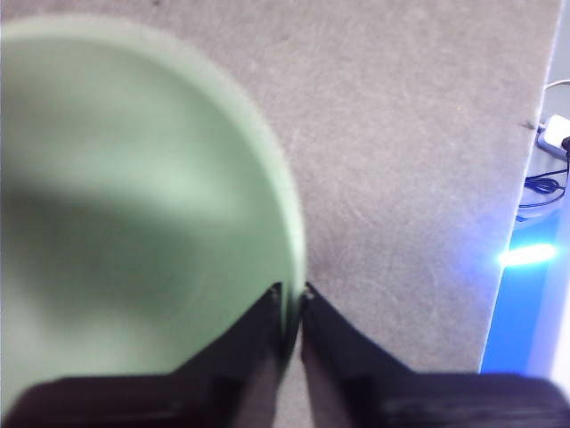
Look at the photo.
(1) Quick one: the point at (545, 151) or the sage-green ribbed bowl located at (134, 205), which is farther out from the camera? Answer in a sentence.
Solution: Of the sage-green ribbed bowl located at (134, 205) and the point at (545, 151), the more distant from the viewpoint is the point at (545, 151).
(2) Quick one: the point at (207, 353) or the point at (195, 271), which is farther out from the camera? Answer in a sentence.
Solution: Of the point at (195, 271) and the point at (207, 353), the more distant from the viewpoint is the point at (195, 271).
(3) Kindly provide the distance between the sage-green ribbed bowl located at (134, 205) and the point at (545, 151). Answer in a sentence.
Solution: Taking depth into account, the sage-green ribbed bowl located at (134, 205) and the point at (545, 151) are 49 in apart.
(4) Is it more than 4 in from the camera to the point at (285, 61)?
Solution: yes
